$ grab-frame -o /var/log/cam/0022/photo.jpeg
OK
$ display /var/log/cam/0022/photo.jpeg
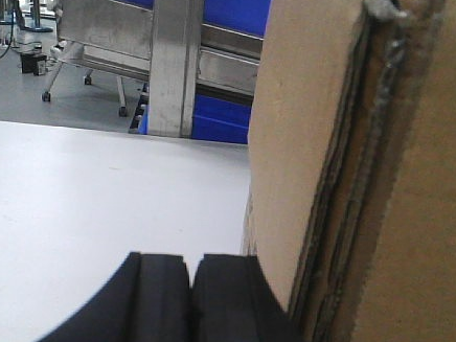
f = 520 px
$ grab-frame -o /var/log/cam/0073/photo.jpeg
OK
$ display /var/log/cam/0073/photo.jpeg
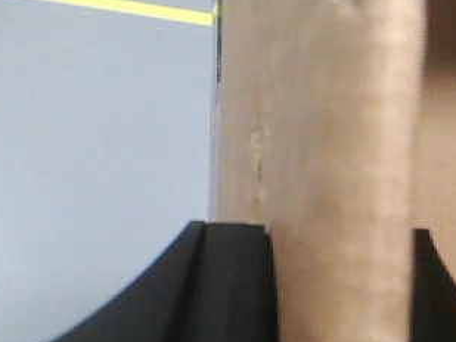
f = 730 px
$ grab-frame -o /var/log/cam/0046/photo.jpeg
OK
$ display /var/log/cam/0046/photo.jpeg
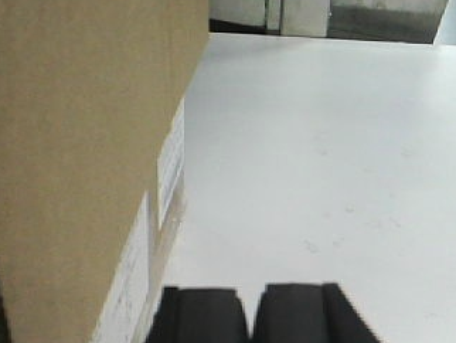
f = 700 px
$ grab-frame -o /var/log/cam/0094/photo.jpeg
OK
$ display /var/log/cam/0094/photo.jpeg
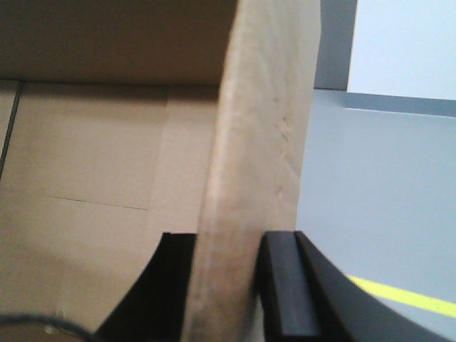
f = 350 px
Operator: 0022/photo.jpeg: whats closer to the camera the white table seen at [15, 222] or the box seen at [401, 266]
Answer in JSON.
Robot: {"answer": "box"}
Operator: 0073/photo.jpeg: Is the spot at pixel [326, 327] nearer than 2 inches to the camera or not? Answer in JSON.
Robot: {"answer": false}
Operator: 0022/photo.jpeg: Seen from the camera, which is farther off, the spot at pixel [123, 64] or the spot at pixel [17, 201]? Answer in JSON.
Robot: {"answer": "spot at pixel [123, 64]"}
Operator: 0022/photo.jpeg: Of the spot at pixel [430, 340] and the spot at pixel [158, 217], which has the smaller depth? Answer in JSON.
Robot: {"answer": "spot at pixel [430, 340]"}
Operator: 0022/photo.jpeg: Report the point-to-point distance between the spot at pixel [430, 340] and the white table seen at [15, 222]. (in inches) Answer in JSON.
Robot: {"answer_in": 17.8}
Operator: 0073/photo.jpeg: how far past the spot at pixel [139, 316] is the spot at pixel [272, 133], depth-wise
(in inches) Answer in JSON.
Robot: {"answer_in": 1.4}
